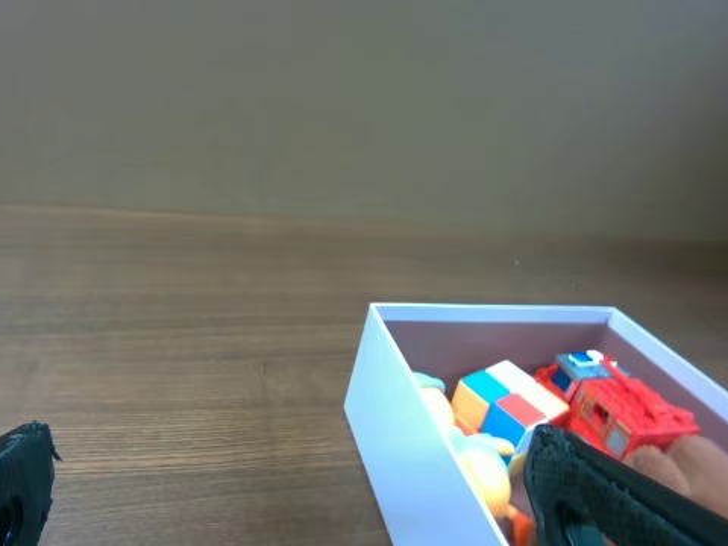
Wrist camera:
How far are the gripper fingertips from the red toy? Answer: around 271 millimetres
